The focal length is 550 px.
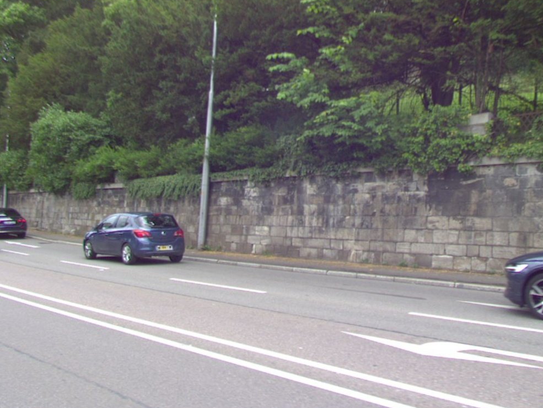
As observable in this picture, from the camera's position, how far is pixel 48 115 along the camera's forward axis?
97.4ft

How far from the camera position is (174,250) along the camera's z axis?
1496cm

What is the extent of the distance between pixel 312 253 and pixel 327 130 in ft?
11.6

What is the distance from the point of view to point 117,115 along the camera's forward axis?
26.2 m

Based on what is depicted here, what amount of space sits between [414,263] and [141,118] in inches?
548

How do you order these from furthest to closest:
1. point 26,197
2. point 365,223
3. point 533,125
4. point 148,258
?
point 26,197 → point 148,258 → point 365,223 → point 533,125

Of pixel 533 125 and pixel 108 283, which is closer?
pixel 108 283

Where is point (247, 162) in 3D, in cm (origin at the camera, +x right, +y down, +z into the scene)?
(-74, -129, 1764)

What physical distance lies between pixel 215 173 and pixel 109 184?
7329 millimetres

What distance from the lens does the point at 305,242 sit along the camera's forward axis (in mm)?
15549

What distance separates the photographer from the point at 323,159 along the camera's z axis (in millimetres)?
15221

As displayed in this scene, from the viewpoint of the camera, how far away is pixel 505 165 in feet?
37.3

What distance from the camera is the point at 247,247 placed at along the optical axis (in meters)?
17.5

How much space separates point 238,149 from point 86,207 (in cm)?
1089

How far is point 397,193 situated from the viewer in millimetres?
13378

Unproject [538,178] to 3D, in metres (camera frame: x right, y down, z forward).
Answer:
(5.49, -0.50, 10.87)

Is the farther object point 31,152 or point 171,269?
point 31,152

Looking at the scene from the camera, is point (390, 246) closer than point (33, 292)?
No

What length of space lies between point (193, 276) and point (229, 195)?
5.96m

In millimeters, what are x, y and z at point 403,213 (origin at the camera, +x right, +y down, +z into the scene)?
(3232, 228, 13215)

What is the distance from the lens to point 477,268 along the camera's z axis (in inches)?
460

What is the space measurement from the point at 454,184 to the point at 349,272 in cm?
311

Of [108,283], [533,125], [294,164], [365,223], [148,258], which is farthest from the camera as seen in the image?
[294,164]
